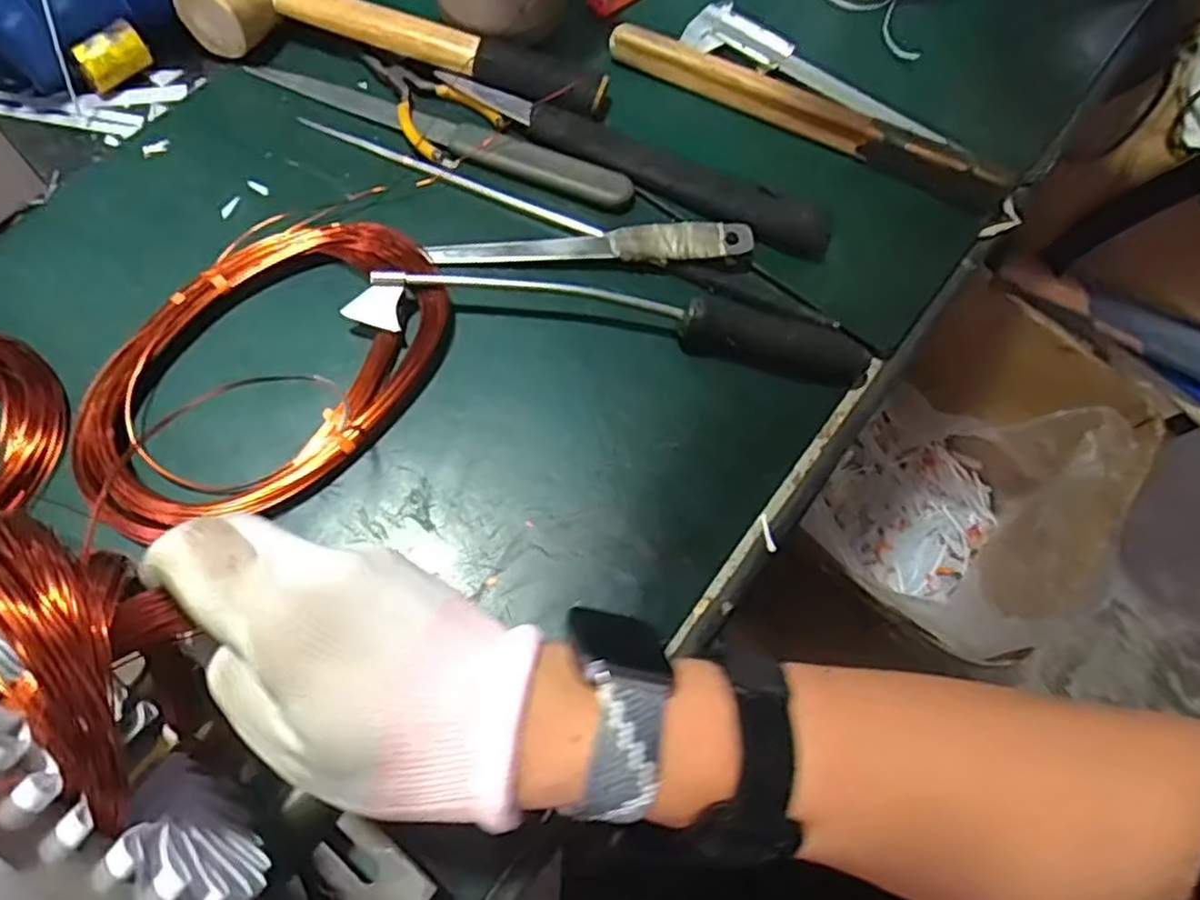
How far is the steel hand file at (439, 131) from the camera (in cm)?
46.0
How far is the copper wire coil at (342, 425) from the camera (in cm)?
38.2
